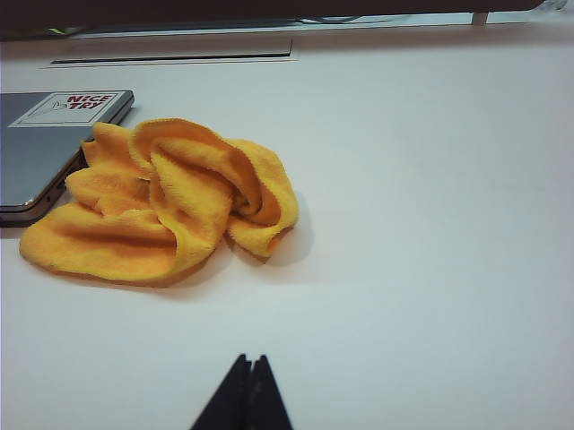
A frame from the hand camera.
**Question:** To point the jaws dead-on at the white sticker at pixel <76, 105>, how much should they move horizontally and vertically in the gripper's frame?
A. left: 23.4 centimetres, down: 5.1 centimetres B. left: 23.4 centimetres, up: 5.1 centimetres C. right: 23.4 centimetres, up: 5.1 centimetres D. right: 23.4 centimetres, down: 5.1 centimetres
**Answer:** A.

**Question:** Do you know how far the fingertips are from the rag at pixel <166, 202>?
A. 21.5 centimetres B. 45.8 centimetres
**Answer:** A.

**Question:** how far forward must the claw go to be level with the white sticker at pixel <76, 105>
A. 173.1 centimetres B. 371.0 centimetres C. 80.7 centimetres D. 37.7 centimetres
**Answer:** D.

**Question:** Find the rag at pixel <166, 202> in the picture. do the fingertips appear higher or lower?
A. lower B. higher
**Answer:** A.

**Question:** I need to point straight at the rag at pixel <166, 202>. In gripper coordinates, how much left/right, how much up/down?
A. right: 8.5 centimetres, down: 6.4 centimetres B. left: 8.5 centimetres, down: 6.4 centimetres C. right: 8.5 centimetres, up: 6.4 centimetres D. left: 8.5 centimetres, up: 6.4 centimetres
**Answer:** B.

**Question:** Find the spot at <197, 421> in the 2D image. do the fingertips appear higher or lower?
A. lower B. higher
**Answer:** B.

